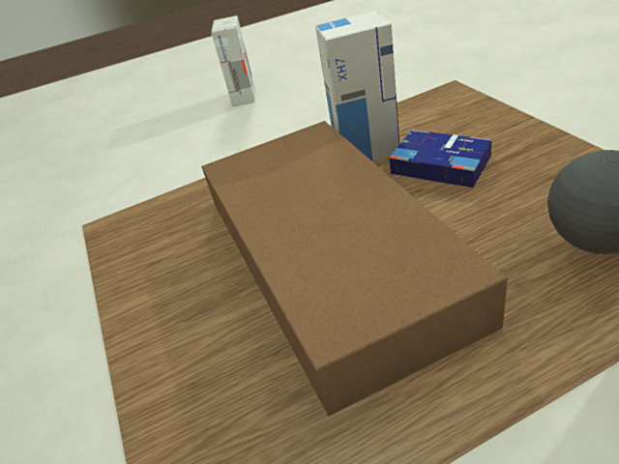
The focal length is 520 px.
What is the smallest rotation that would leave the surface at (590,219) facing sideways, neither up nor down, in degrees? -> 14 deg
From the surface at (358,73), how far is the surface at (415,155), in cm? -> 8 cm
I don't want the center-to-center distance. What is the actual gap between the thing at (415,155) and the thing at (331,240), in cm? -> 3 cm
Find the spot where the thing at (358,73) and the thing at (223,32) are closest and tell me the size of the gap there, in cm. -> 17 cm
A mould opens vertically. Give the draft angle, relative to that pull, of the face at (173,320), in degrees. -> 90 deg
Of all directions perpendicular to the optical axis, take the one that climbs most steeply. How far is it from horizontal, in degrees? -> 51 deg
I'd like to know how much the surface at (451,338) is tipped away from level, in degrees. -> 90 deg
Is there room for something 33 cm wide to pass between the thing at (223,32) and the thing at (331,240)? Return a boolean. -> False
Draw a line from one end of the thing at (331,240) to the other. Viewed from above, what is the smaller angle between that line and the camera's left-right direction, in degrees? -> 66 deg
